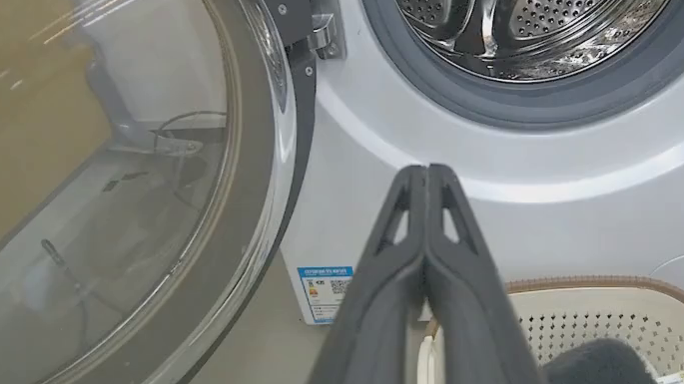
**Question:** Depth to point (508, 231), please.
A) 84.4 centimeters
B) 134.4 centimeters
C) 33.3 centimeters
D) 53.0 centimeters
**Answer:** D)

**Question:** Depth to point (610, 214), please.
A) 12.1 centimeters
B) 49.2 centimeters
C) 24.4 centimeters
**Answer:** B)

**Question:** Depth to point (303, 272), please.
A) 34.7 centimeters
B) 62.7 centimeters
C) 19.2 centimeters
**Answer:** B)

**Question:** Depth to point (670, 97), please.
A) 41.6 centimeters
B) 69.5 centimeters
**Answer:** A)

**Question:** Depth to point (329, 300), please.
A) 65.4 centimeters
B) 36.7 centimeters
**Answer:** A)

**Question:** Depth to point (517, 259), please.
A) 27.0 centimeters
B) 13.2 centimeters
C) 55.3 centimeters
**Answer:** C)

